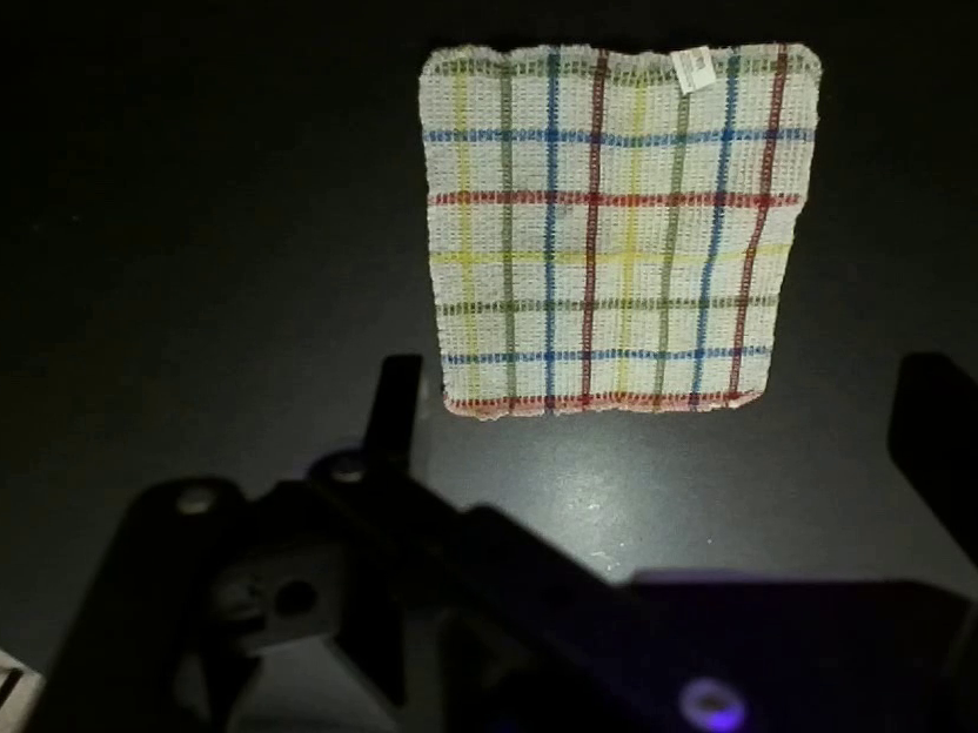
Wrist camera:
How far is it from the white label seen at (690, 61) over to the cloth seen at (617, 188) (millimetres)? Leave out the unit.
92
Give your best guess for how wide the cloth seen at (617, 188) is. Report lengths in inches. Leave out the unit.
9.7
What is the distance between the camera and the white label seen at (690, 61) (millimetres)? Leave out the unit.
526
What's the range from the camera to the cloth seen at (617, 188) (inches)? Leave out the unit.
22.4
